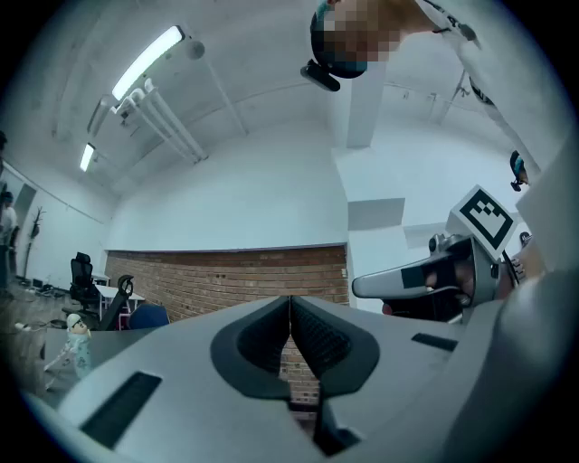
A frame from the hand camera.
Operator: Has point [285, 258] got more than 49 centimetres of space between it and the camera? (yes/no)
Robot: yes
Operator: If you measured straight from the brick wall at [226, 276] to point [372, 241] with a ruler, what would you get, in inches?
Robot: 51.9 inches
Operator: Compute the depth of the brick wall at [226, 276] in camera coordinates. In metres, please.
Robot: 1.229 metres
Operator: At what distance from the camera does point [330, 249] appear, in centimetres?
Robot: 117.5 centimetres
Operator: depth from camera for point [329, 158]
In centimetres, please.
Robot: 135.9 centimetres
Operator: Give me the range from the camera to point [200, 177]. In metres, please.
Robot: 1.669 metres
